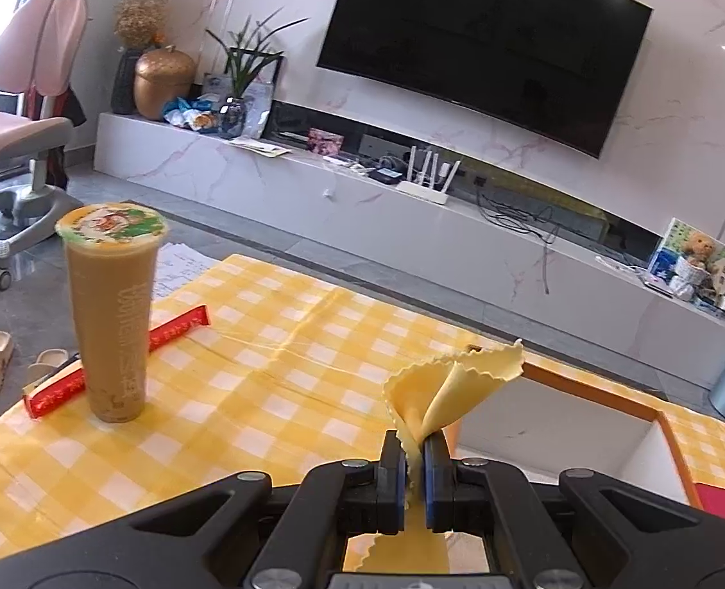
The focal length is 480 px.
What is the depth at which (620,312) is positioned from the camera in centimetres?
163.1

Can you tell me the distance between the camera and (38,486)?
0.28m

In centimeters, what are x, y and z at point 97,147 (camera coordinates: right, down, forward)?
(-127.6, -70.8, 197.8)

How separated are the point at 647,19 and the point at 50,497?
201.0cm

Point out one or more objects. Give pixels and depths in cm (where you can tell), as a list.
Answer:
- bench (262,387): 46.2 cm
- yellow cloth (456,381)
- red packet (61,391): 36.1 cm
- open white box (552,432): 41.5 cm
- tall sealed drink cup (115,317): 31.9 cm

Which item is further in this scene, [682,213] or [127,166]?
[127,166]

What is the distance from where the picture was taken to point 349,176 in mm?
1742

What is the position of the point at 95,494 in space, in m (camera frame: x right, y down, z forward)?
(-0.204, 0.143, 0.298)

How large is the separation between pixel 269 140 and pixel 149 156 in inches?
21.33

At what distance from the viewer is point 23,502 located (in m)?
0.27

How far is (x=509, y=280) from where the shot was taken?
5.614ft

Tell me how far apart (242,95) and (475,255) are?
1145mm

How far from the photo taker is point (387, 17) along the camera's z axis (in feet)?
5.29

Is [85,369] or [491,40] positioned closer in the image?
[85,369]

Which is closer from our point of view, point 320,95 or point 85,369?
point 85,369

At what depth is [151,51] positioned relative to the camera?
70.32 inches

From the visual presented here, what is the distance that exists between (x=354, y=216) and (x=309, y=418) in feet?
4.60

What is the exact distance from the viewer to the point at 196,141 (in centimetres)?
184.1
